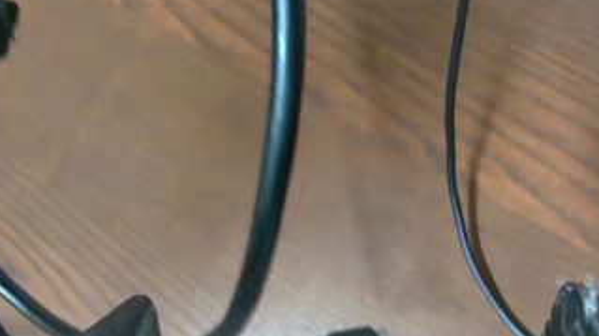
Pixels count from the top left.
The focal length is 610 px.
(1) Give the 3D distance separating point (117, 117) and point (38, 38). [centimeters]
Solution: About 9.7 centimetres
(2) How far does the camera sit from point (117, 117)? [centimeters]
Solution: About 40.4 centimetres
(3) What's the distance from my viewpoint to point (38, 38)? [centimeters]
Solution: About 44.0 centimetres
(4) Point (577, 335) to point (569, 68), how far? [centimeters]
Solution: About 28.6 centimetres
(5) Kindly provide the distance between point (590, 226) and point (209, 173). [centimeters]
Solution: About 21.7 centimetres
(6) How far is point (569, 68) from me, looking through this camera? [centimeters]
Solution: About 33.1 centimetres
